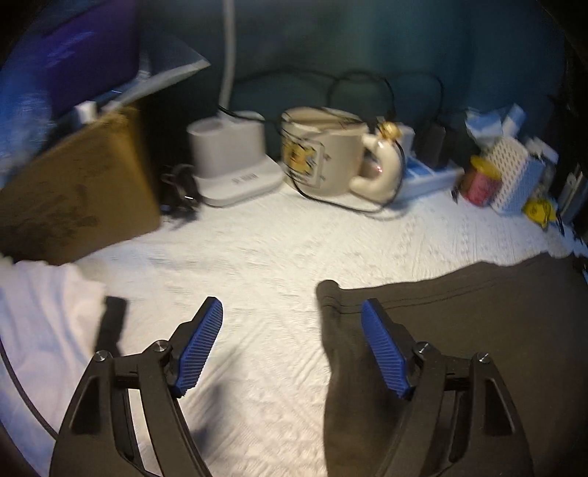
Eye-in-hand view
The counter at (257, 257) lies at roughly 7.4 inches from the camera.
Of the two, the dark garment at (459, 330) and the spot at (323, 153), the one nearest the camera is the dark garment at (459, 330).
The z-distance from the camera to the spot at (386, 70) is 7.6 inches.
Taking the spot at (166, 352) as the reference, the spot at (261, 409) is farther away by 1.7 inches.
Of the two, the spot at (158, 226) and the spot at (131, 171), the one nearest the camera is the spot at (131, 171).
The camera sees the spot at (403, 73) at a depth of 7.5 inches.
